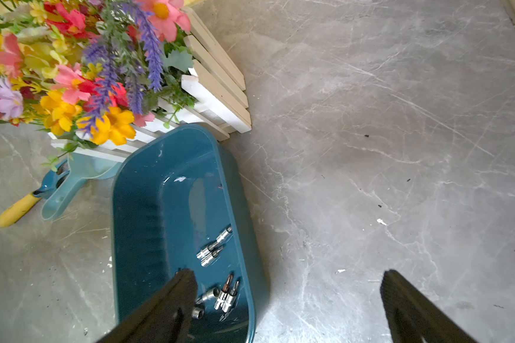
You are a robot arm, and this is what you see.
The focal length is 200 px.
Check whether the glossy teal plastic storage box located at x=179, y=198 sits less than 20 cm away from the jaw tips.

No.

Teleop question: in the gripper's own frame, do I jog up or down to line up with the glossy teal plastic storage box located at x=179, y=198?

Down.

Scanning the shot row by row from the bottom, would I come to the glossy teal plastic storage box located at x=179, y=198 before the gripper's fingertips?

No.

